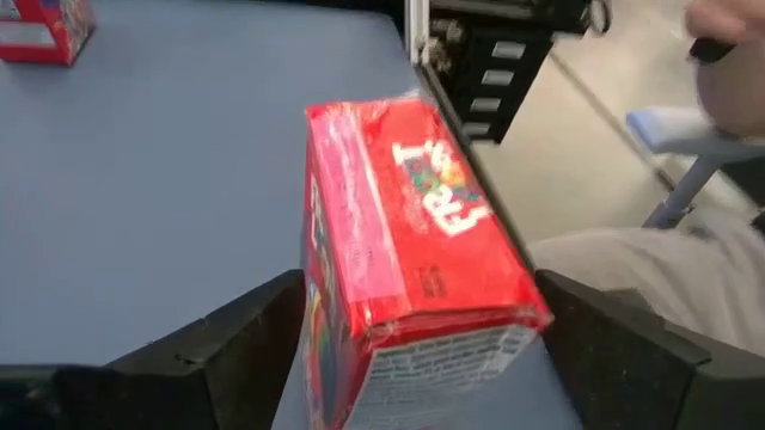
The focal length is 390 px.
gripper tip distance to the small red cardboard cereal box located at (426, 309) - 38 mm
